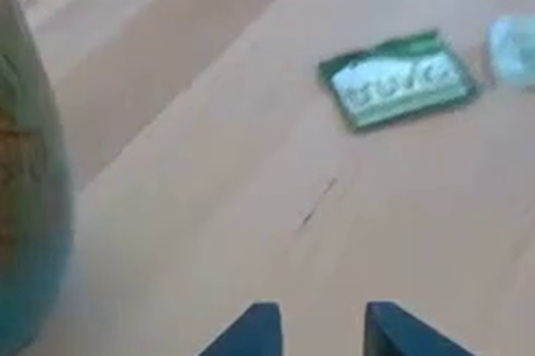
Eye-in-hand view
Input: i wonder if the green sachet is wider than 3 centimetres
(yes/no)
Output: yes
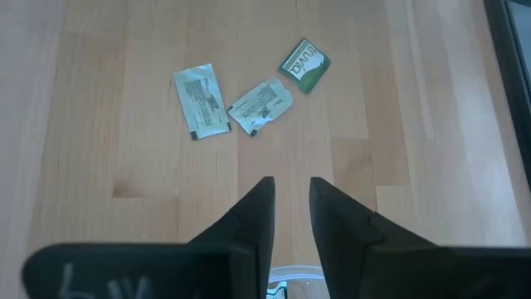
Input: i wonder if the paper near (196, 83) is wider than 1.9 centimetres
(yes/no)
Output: yes
